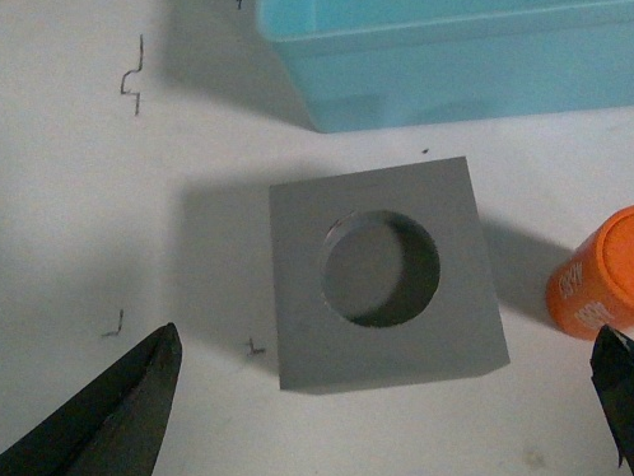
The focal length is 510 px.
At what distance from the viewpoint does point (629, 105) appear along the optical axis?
29.5 centimetres

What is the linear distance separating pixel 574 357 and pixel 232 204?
0.21 metres

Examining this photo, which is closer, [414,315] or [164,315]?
[414,315]

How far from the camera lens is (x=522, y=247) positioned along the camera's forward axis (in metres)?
0.28

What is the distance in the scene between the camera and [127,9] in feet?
1.30

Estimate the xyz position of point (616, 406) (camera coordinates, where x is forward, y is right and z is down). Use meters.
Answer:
(0.092, 0.055, 0.031)

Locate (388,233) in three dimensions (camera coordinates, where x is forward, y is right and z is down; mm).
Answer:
(227, 32, -2)

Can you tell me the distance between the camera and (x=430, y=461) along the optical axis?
0.838 ft

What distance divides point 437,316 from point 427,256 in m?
0.03

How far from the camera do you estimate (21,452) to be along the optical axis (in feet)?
0.23

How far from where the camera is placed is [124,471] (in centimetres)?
8.2

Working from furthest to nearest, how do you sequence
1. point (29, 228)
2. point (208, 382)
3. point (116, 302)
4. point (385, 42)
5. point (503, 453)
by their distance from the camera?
point (29, 228)
point (116, 302)
point (208, 382)
point (503, 453)
point (385, 42)

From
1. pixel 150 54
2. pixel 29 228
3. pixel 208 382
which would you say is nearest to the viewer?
pixel 208 382

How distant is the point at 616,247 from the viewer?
0.20 m

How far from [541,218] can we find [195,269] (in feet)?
0.68

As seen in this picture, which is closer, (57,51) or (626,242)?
(626,242)

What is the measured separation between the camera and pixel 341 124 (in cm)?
31.2

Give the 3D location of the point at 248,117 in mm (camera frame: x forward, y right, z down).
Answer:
(342, -46, -81)

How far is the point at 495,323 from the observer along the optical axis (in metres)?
0.20

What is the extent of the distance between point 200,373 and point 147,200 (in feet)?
0.39

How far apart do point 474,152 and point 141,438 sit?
0.27m

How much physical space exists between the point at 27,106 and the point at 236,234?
20.3 cm
